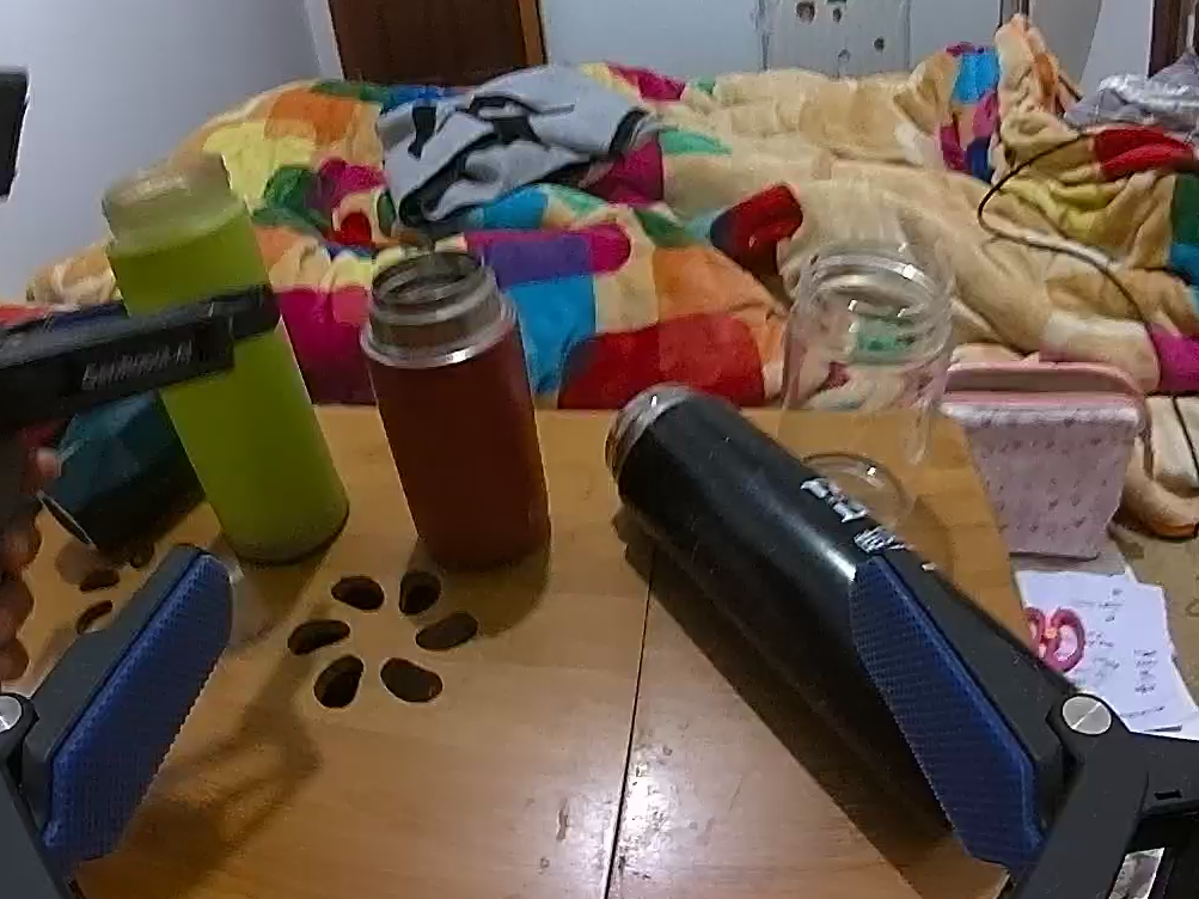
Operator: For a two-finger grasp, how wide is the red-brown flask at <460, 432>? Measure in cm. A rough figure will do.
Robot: 6 centimetres, roughly.
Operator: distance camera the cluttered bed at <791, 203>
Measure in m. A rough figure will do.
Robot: It's roughly 0.63 metres from the lens.
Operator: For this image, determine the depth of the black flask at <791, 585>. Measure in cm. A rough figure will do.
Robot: Close to 22 centimetres.
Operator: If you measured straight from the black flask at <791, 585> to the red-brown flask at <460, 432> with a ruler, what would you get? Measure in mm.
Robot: approx 129 millimetres
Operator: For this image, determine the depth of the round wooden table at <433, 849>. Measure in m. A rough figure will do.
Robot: Looks like 0.20 metres.
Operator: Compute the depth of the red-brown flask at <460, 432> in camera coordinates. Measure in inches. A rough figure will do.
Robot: I'd estimate 11 inches.
